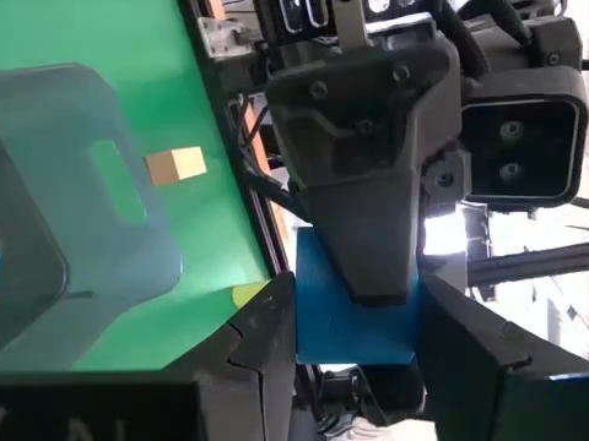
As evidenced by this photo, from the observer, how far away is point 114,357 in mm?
304

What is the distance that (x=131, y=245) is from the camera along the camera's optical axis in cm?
26.2

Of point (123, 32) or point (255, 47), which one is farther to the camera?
point (255, 47)

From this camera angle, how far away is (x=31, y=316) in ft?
0.797

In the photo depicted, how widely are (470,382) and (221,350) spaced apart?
0.043 m

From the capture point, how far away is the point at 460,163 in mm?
166

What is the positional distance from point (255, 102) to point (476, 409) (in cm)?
58.8

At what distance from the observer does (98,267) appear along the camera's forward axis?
268 millimetres

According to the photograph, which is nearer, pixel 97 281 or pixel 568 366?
pixel 568 366

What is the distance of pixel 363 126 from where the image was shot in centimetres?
12.3

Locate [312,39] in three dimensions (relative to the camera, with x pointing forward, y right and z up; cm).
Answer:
(14.1, 0.6, 6.4)

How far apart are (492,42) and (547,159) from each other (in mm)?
55

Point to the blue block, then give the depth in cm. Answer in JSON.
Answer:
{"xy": [339, 343], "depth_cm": 9.8}

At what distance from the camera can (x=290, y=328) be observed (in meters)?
0.087

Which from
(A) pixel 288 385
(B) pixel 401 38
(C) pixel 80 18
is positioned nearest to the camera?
(A) pixel 288 385

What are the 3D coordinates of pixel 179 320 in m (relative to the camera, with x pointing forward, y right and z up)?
(0.392, -0.112, -0.098)

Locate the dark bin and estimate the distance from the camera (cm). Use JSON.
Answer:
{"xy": [63, 184], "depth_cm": 25.3}

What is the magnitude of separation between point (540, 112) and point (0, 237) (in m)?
0.281

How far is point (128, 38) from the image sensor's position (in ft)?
1.284
